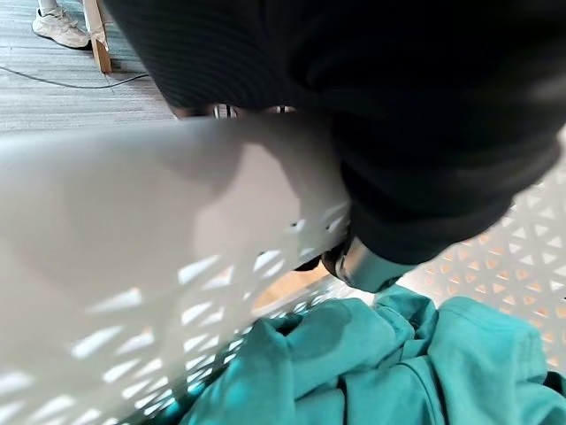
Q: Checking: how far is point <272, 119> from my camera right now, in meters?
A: That's 0.065 m.
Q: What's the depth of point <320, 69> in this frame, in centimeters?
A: Looks like 5.8 cm.
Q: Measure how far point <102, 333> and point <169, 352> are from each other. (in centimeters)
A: roughly 2.7 cm
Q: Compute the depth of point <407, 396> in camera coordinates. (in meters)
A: Maybe 0.124 m.
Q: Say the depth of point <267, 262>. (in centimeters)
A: Maybe 8.6 cm.
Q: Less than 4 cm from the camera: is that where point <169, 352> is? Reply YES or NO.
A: NO
